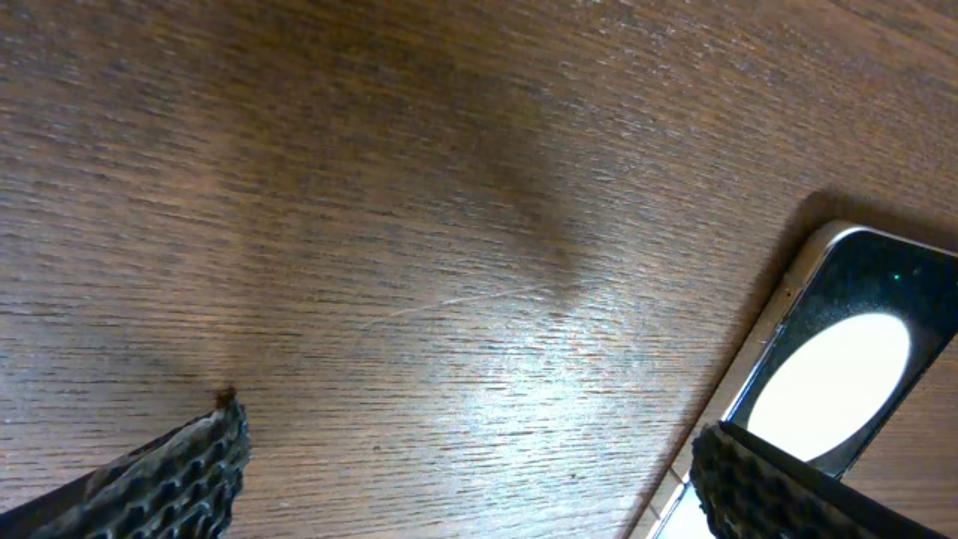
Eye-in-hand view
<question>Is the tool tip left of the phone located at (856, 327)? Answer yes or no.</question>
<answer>Yes</answer>
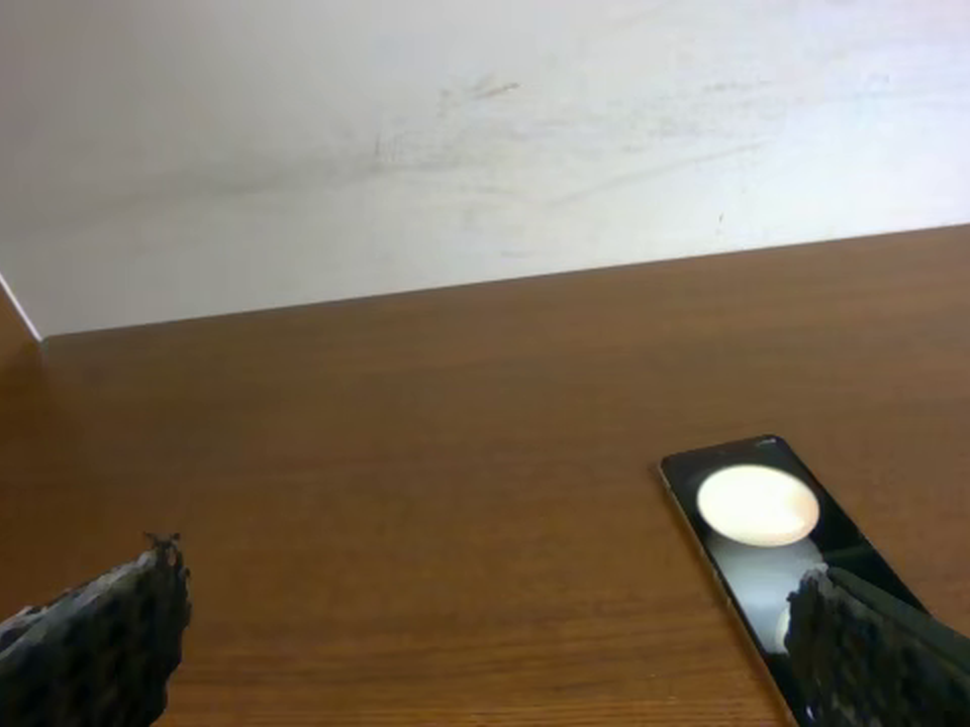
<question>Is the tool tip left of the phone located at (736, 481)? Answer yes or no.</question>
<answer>Yes</answer>
